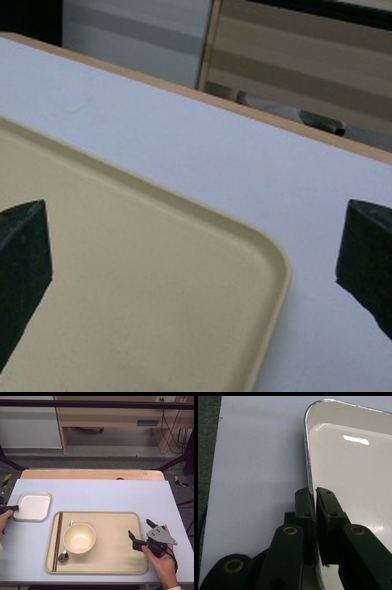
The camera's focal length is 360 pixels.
I wonder if the surface at <172, 41> is further away from the camera than the surface at <20, 108>.
Answer: Yes
In three-dimensional space, how far apart are the surface at <172, 41> and the surface at <225, 23> (centimetres)?
Answer: 23.1
camera to the surface at <167, 144> distance pls
(Unit: centimetres)
Answer: 32.9
How much farther from the viewer is the surface at <329, 74> than the surface at <51, 210> (centimetres)?
Answer: 108.5
Which of the surface at <225, 23> and the surface at <13, 262> is the camera farther from?
Answer: surface at <225, 23>
what's the real distance the surface at <51, 210> to the surface at <167, 144>
(Unit: centimetres)
Answer: 13.9
